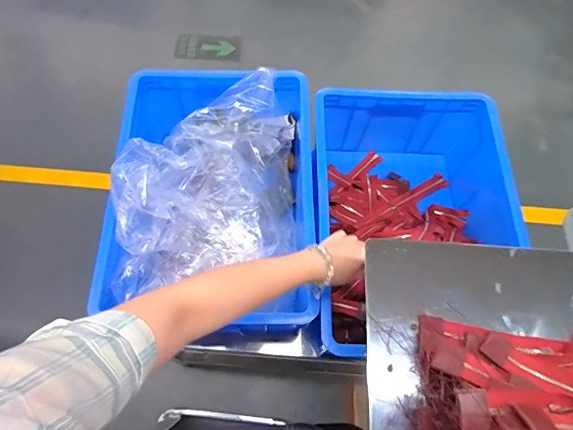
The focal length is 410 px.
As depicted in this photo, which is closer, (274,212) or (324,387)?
(274,212)

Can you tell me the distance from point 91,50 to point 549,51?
2.195 m

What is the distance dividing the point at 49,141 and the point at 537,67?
249.6 centimetres

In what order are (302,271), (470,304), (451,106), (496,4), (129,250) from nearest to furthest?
1. (470,304)
2. (302,271)
3. (129,250)
4. (451,106)
5. (496,4)

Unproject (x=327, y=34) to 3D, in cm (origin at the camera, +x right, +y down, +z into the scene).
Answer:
(22.3, -98.1, 222.3)

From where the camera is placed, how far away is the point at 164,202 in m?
0.768

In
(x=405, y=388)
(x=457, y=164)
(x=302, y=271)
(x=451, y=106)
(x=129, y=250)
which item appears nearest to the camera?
(x=405, y=388)

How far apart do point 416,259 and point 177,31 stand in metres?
2.025

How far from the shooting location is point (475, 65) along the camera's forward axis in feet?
7.062

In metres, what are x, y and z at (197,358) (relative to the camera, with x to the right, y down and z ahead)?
(-0.253, 0.407, 1.154)

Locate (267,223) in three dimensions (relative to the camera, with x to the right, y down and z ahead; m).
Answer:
(-0.041, 0.018, 0.874)

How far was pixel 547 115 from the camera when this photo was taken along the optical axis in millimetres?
1949

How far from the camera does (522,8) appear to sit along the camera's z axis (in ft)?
6.662

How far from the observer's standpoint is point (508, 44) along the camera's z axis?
6.774 ft

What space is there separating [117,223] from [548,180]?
1923 mm

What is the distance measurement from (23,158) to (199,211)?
6.220 ft

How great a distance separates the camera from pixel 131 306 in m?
0.406

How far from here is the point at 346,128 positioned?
0.931m

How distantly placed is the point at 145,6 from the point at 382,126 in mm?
1620

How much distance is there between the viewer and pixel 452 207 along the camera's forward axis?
3.035 ft

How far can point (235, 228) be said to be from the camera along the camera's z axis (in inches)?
31.60

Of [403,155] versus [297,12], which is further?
[297,12]

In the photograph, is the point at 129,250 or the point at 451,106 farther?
the point at 451,106
